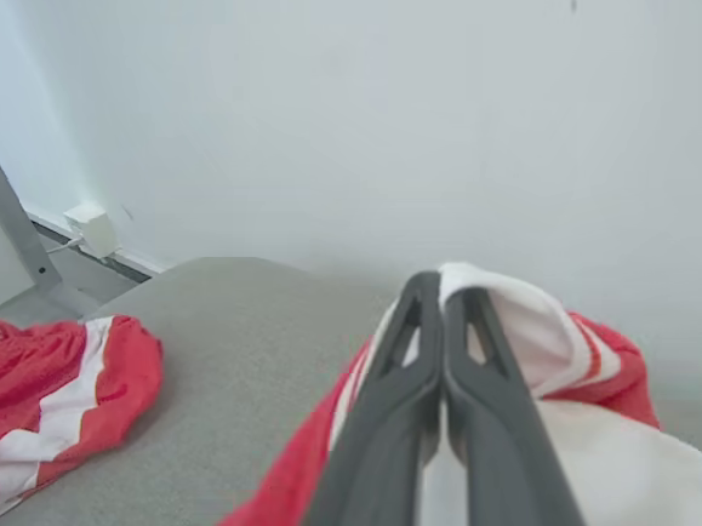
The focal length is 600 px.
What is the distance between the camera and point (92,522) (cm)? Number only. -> 40.0
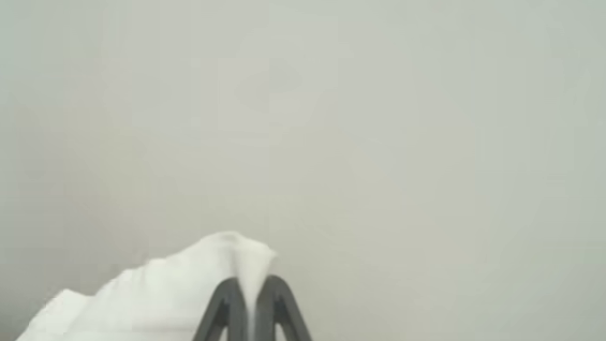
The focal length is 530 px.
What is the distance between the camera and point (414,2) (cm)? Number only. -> 36.4
